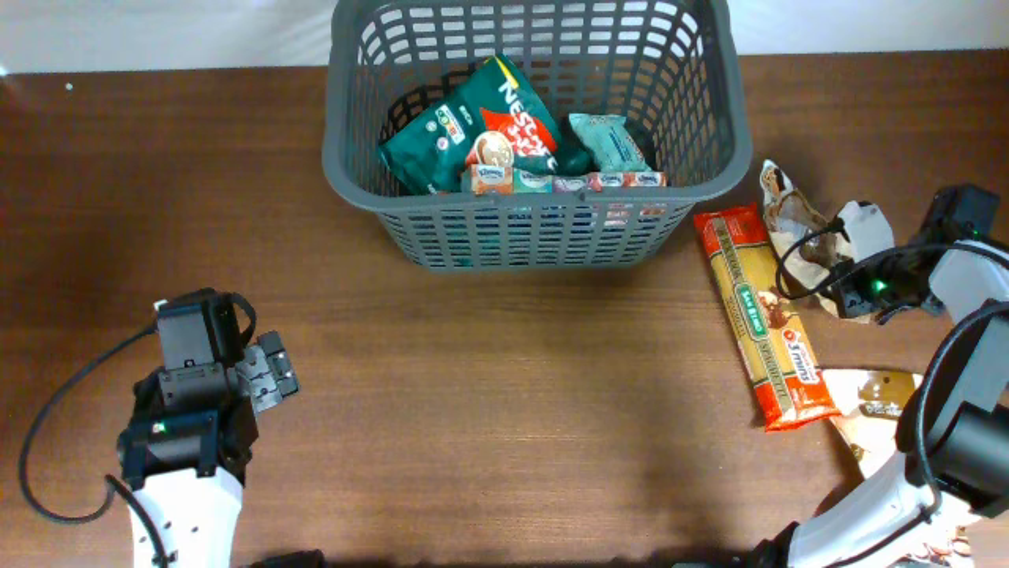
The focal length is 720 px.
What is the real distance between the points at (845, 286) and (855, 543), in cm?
33.9
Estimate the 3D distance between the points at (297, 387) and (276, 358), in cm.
3.6
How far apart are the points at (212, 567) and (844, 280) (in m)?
0.726
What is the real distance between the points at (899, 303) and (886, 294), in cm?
1.6
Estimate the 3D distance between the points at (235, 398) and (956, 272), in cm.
62.7
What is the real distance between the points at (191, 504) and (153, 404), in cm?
23.8
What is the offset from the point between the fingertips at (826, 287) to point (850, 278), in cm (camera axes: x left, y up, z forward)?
1.8, 1.2, -10.3
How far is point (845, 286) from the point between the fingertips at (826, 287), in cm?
10.8
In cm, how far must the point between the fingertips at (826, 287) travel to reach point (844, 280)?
10.8
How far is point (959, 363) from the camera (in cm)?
50.6
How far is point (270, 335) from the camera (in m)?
0.726
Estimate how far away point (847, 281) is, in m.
0.847
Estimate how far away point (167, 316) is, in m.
0.557
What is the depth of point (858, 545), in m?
0.605
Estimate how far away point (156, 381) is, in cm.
66.7
